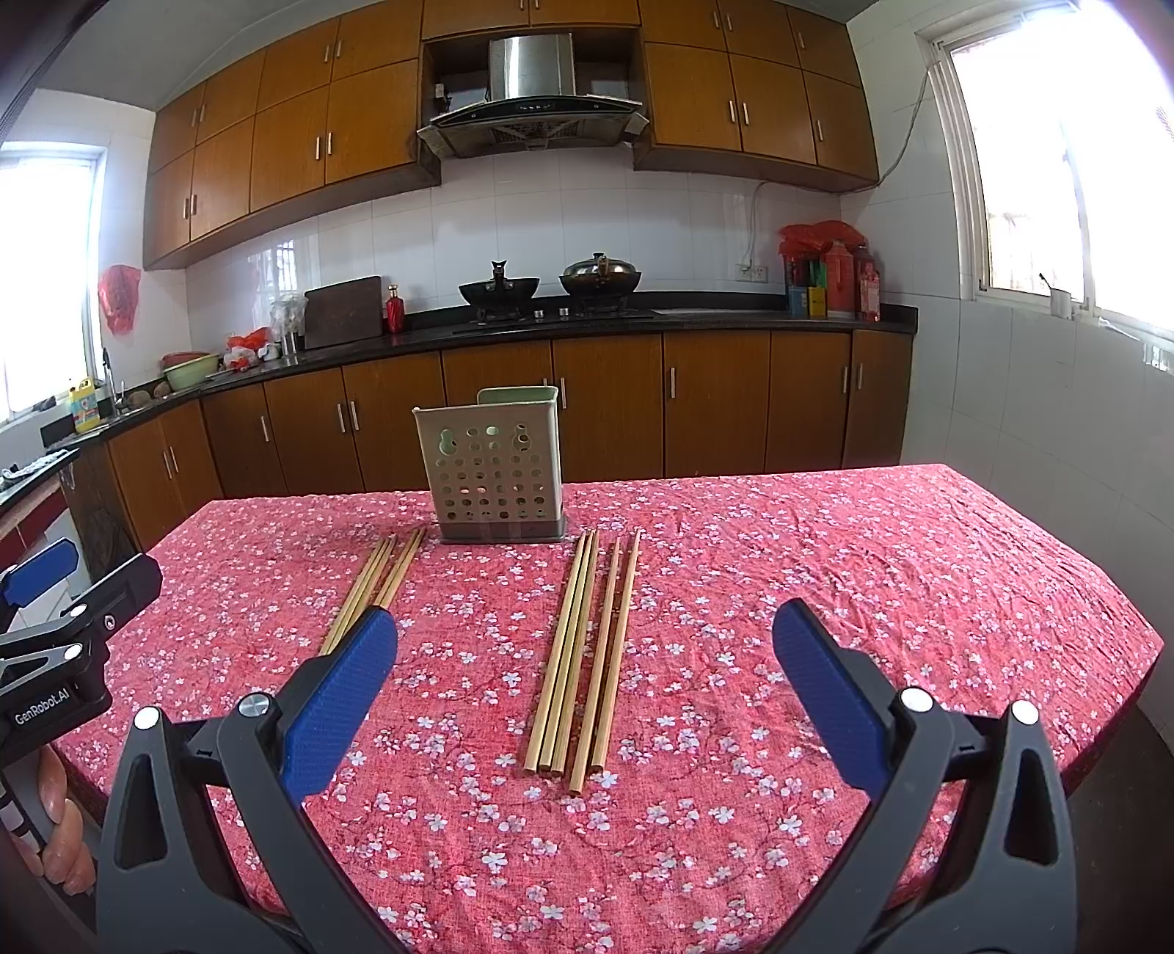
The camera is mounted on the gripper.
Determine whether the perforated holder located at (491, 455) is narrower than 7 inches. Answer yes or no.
yes

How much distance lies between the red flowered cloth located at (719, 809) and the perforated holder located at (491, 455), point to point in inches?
About 13 inches apart.

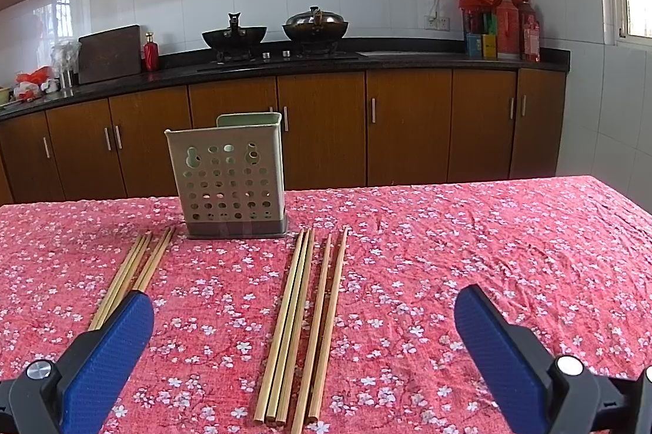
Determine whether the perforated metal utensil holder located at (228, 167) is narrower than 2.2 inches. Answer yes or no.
no

